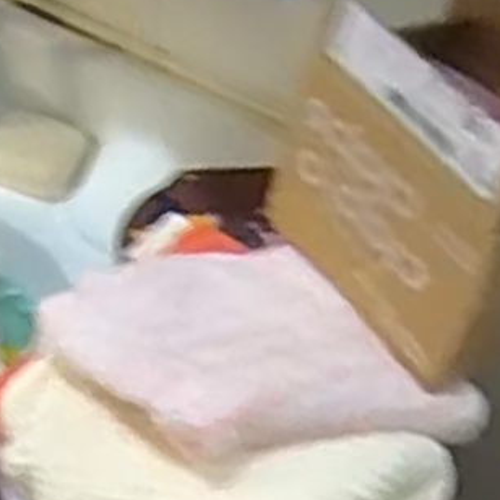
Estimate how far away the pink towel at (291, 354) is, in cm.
61.9
